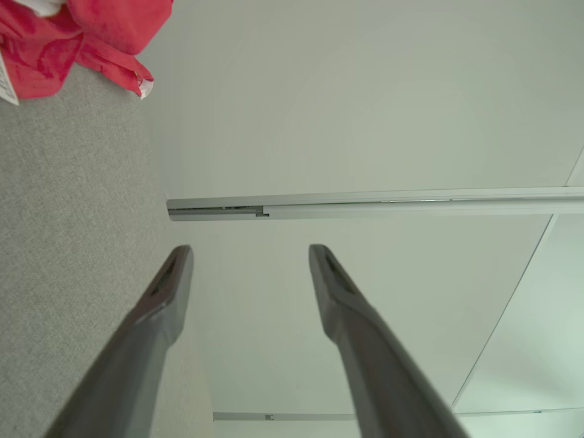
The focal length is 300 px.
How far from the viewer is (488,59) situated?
59.3 centimetres

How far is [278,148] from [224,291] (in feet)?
1.528

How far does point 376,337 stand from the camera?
0.242 feet

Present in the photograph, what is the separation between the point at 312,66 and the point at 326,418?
4.306 ft

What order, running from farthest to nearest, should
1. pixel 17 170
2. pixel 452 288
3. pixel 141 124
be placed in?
pixel 452 288 > pixel 141 124 > pixel 17 170

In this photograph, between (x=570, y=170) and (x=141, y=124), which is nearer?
(x=141, y=124)

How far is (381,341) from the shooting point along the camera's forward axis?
7.3 centimetres

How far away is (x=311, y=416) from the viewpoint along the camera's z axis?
4.116ft

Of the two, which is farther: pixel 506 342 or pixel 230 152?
pixel 506 342

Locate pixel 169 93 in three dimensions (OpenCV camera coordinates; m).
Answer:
(-0.259, -0.267, 0.604)

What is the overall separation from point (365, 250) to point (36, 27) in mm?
791

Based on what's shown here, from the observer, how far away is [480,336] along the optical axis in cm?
100.8

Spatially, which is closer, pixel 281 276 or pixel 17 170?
pixel 17 170

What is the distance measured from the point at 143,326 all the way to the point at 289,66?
0.621m

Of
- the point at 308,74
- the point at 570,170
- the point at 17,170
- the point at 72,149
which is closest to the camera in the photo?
the point at 17,170

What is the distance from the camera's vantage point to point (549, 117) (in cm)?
65.2

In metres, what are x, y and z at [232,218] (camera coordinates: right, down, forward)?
(-0.155, -0.002, 0.772)

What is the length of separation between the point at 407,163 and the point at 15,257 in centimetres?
70.7

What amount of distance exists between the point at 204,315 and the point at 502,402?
46.43 inches

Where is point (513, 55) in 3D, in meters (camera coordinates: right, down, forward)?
(0.416, -0.308, 0.589)

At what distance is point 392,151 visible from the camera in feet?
2.262

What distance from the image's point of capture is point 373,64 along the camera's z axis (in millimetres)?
599

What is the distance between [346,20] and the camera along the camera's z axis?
56.0 cm
